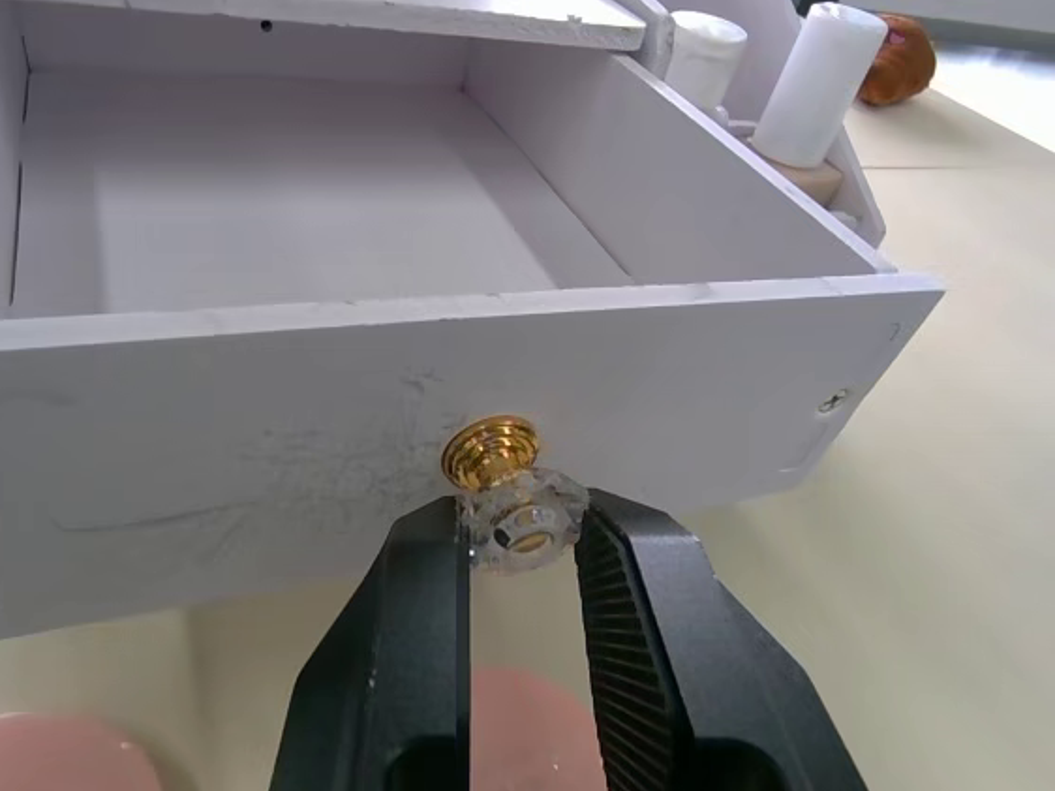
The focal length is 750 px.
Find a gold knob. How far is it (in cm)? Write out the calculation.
Position in the image: (494, 449)
Opposite edges: (445, 474), (534, 430)
Apparent size = sqrt((534 - 445)^2 + (474 - 430)^2) = 99 px
True size ≈ 1.3 cm
Distance from the camera = focal length * true size / apparent size = 750 * 1.3 / 99 = 9.8 cm
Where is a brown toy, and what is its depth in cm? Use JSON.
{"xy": [902, 70], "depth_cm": 55.0}
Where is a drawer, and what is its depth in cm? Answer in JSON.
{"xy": [198, 273], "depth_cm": 14.5}
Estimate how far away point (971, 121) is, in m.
0.61
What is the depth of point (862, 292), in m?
0.10
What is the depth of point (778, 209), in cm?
12.7
